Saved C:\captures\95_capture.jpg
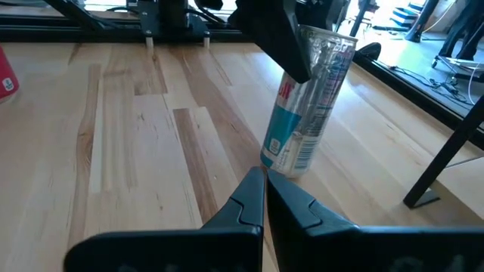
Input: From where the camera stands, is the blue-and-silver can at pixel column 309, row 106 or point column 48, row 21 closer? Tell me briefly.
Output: The blue-and-silver can at pixel column 309, row 106 is nearer.
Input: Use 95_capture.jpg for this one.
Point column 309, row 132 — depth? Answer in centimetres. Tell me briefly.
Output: I'd say 22.2 centimetres.
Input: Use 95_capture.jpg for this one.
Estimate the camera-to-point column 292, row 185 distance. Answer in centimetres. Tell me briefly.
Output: Roughly 8.5 centimetres from the viewpoint.
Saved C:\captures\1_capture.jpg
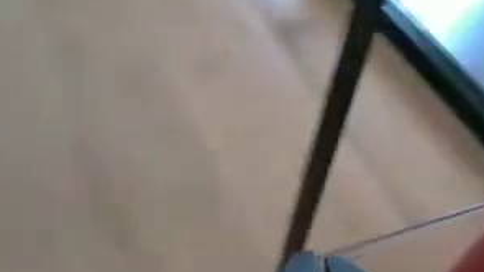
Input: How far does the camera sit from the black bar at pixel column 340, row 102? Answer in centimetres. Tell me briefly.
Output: The black bar at pixel column 340, row 102 sits about 15.2 centimetres away.
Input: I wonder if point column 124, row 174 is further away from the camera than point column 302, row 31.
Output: No
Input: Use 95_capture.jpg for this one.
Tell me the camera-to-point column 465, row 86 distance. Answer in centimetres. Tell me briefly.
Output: 269.1 centimetres.
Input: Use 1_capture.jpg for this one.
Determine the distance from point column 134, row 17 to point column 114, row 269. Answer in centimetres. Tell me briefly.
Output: Roughly 21.4 centimetres in a straight line.
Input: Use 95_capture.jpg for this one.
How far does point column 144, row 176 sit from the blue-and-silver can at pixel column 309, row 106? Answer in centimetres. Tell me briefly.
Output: It comes to 16.6 centimetres.
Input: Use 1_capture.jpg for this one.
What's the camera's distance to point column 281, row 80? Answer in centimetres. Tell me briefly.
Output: Close to 37.8 centimetres.
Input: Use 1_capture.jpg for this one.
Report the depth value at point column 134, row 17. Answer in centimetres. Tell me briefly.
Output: I'd say 40.2 centimetres.
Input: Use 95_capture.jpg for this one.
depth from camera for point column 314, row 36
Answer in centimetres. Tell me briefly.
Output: Estimated at 18.9 centimetres.
